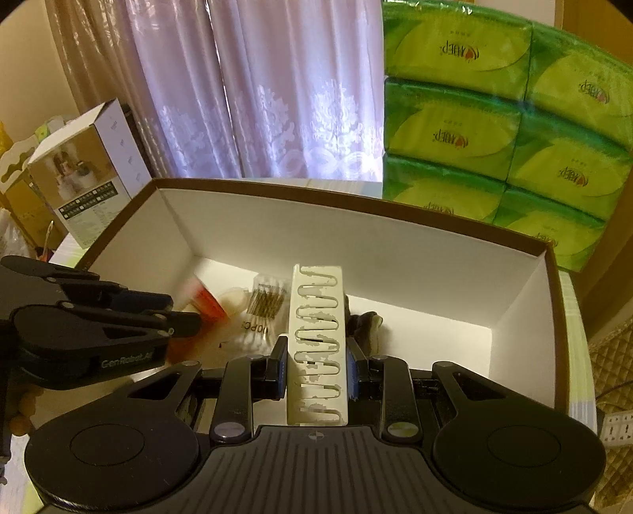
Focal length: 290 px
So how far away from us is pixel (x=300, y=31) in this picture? 837 millimeters
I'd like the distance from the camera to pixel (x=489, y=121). 205 millimeters
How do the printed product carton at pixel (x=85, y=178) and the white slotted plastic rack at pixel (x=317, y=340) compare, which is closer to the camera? the white slotted plastic rack
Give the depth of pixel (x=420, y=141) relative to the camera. 254 millimeters
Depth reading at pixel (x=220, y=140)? 1233 millimeters
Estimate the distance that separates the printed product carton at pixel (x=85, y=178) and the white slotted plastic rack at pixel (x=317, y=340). 399 millimeters
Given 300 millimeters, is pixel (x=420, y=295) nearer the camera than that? yes
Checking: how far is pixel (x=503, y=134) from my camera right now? 206 millimeters
